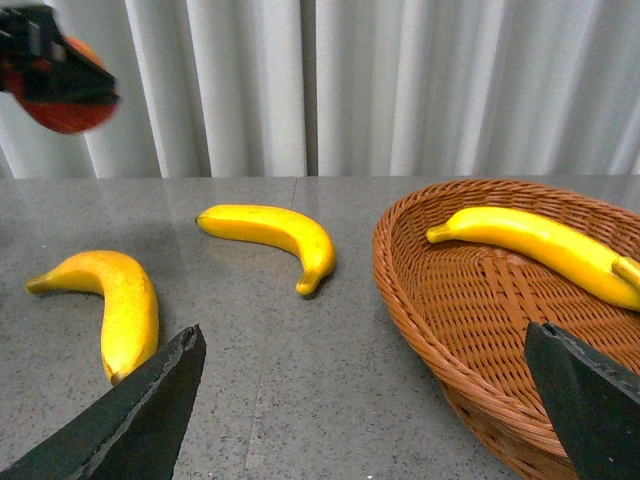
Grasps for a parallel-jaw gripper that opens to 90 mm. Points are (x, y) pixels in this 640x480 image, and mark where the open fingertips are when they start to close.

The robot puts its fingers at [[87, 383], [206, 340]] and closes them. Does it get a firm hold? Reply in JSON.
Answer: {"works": false, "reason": "off_balance"}

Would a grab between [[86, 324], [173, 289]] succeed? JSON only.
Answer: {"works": true}

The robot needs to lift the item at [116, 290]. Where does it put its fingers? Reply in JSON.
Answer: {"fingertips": [[93, 320], [162, 286]]}

